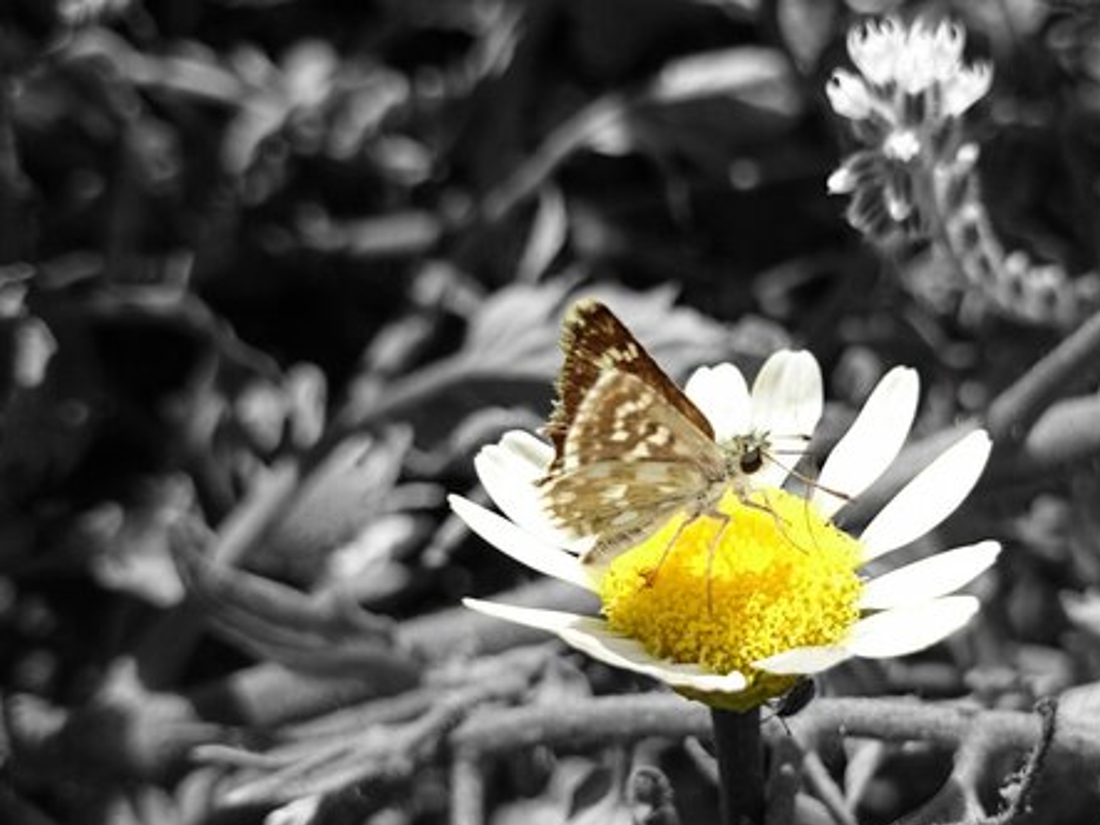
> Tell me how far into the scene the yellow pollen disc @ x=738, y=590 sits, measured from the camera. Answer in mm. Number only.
169
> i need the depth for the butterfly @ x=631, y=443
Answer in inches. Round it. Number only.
7
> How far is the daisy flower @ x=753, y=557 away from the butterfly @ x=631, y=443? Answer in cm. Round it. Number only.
1
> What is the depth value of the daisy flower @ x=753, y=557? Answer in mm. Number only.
171
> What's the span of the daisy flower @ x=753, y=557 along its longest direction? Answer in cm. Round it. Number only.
3
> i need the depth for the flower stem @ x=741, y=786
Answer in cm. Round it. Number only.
17
